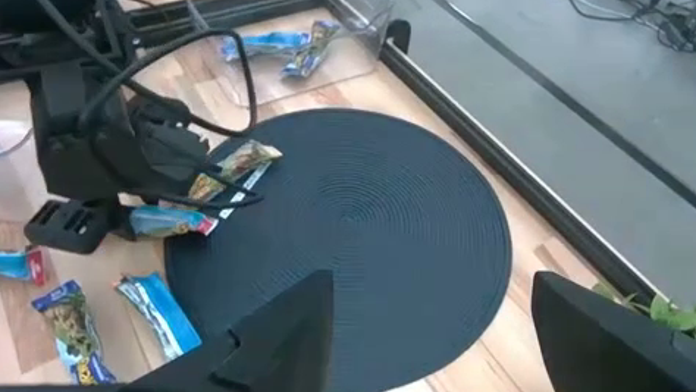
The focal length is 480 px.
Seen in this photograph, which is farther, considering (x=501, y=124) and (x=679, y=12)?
(x=679, y=12)

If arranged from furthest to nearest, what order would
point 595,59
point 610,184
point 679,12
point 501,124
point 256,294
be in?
point 679,12, point 595,59, point 501,124, point 610,184, point 256,294

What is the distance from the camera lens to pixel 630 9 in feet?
8.94

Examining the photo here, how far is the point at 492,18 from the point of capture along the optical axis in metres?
2.54

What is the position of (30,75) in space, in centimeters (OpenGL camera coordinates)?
(-20.9, 7.9, -33.5)

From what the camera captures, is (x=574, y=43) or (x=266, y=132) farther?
(x=574, y=43)

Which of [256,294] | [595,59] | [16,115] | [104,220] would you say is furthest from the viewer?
[595,59]

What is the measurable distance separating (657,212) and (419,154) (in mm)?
1552

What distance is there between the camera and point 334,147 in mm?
622

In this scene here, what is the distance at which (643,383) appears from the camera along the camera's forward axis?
0.06m

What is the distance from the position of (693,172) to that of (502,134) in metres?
0.82

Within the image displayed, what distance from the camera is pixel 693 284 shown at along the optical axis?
4.986 ft

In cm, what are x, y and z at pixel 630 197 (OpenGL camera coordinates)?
(110.0, -0.5, -176.4)

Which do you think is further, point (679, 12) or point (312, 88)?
point (679, 12)

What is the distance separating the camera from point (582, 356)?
8.0 cm

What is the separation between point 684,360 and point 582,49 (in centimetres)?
275.0

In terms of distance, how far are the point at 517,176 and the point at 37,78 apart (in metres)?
0.50

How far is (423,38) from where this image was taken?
236.1 cm

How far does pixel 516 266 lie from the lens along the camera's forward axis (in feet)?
1.72

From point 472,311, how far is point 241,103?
0.41m

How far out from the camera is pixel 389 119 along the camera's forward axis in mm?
661

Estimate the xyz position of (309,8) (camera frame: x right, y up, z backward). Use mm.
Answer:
(-64, 318, -824)

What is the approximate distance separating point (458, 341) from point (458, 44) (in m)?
2.13
